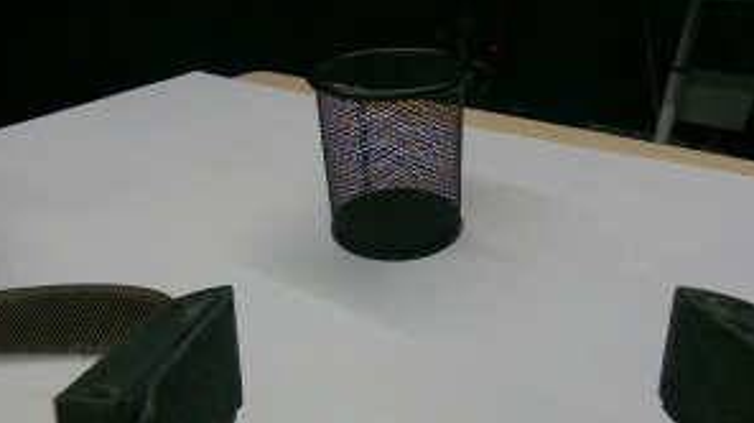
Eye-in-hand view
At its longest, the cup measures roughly 12 cm.
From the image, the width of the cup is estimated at 8 cm.
